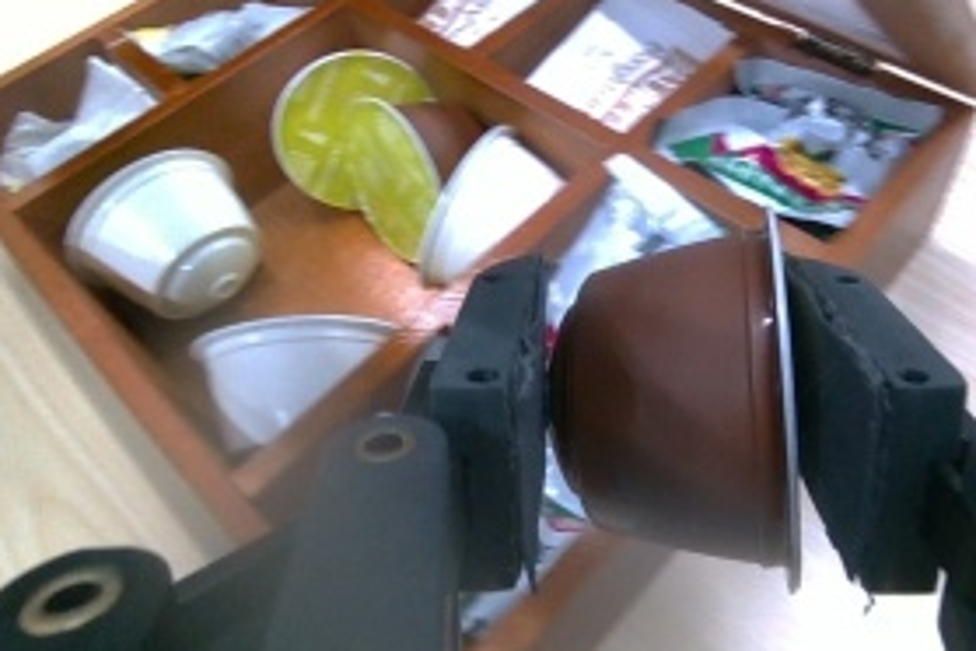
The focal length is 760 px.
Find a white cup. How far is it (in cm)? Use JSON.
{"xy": [162, 232], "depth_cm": 21.6}
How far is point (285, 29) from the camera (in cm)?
25.2
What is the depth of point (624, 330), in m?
0.095
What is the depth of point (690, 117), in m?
0.211
